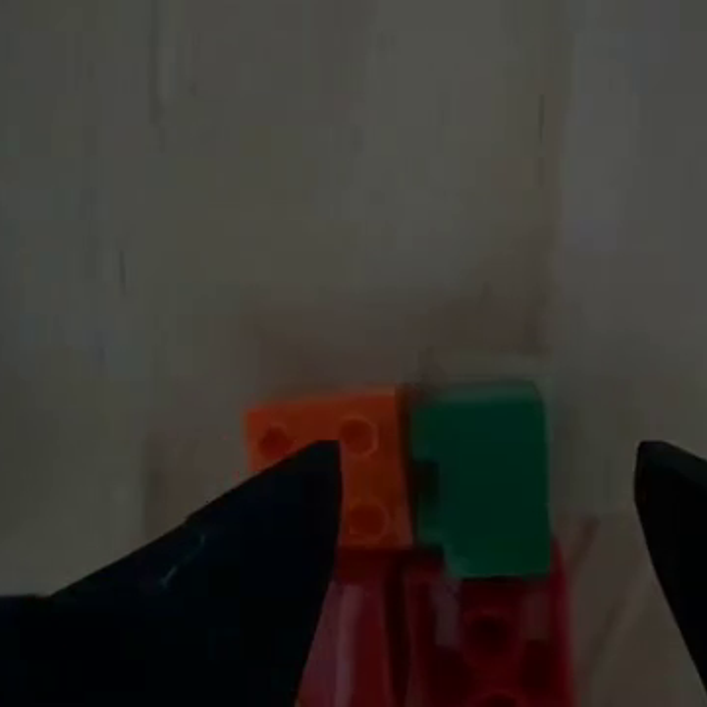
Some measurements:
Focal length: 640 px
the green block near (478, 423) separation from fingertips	0.8 centimetres
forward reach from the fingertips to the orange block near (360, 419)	1.3 centimetres
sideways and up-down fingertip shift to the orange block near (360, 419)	left 2.5 centimetres, up 0.2 centimetres
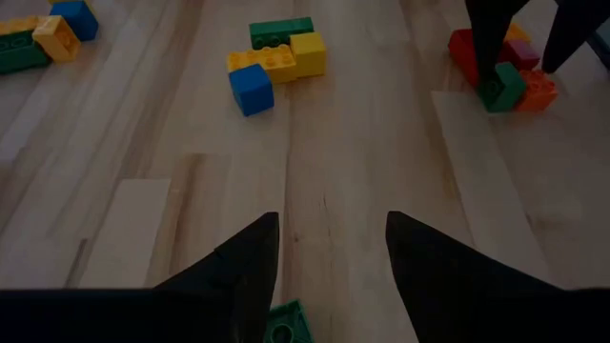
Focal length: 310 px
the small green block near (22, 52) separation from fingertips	37.8 centimetres
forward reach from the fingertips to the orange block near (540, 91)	19.1 centimetres
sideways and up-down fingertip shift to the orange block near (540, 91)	right 20.2 centimetres, up 3.1 centimetres
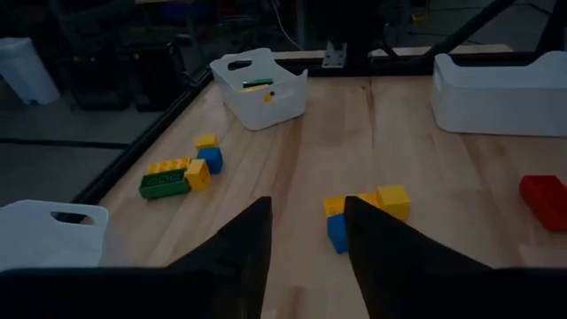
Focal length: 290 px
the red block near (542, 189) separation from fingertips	34.6 centimetres
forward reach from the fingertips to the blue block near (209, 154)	30.9 centimetres
